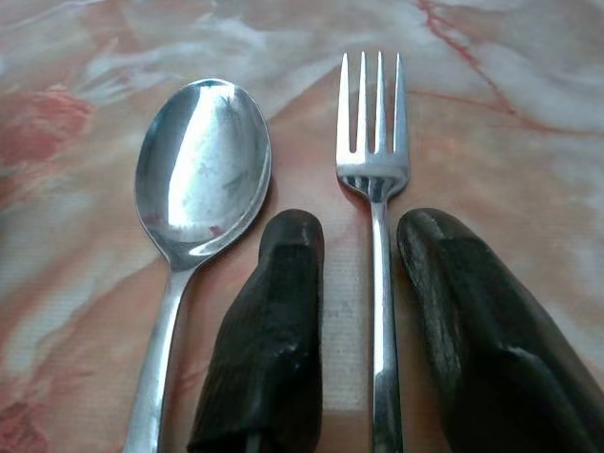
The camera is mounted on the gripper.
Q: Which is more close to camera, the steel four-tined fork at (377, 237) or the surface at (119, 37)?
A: steel four-tined fork at (377, 237)
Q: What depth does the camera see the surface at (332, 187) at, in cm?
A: 12
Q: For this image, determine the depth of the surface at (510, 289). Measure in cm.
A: 7
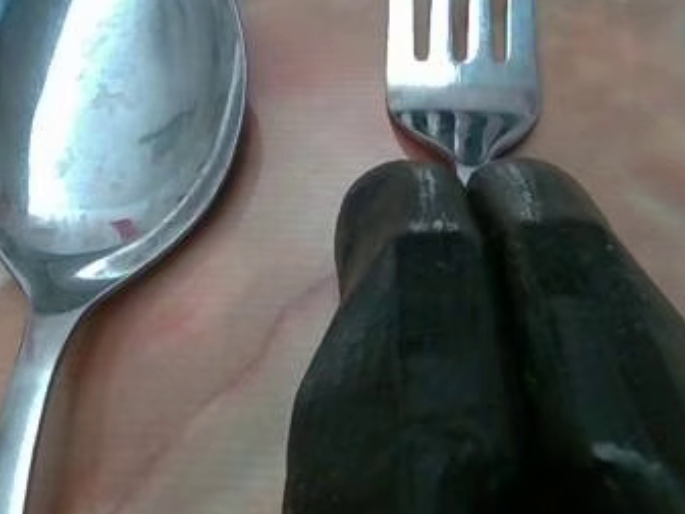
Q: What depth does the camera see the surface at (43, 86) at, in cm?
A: 11
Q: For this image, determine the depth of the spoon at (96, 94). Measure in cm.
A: 11
